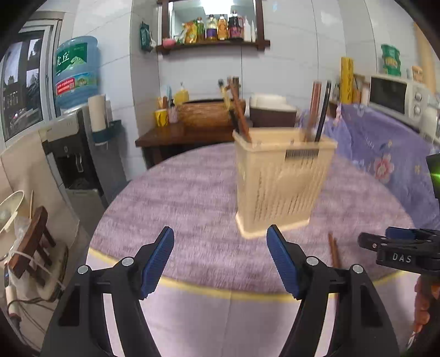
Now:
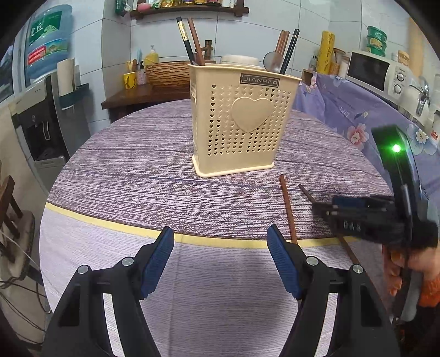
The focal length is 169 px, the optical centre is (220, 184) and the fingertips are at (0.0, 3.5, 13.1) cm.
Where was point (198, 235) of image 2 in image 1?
[245, 291]
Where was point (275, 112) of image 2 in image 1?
[313, 178]
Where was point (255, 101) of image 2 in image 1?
[297, 173]
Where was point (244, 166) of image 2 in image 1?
[283, 225]
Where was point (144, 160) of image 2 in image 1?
[189, 217]
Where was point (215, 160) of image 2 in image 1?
[258, 224]
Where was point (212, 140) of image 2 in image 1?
[258, 210]
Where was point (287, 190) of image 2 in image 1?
[321, 245]
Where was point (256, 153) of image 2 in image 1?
[295, 215]
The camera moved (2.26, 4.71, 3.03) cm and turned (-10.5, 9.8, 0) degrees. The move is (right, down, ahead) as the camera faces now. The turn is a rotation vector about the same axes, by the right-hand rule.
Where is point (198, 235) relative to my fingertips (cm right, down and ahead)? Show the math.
In image 1: (245, 291)
Lens distortion: too large to triangulate
Depth ≈ 17.8 cm
Right of the camera ≈ -2.4 cm
Down from the camera ≈ 5.5 cm
From the fingertips = (right, down, depth) - fingertips = (-2.4, 5.5, 17.8) - (0.0, 3.5, 13.1) = (-2.4, 2.0, 4.7) cm
Between the fingers? no
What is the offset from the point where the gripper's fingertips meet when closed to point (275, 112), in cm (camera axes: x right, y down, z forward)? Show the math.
In image 1: (313, 178)
Lens distortion: too large to triangulate
Depth ≈ 20.1 cm
Right of the camera ≈ 7.3 cm
Down from the camera ≈ -9.6 cm
From the fingertips = (right, down, depth) - fingertips = (7.3, -9.6, 20.1) - (0.0, 3.5, 13.1) = (7.3, -13.1, 7.0) cm
Between the fingers? no
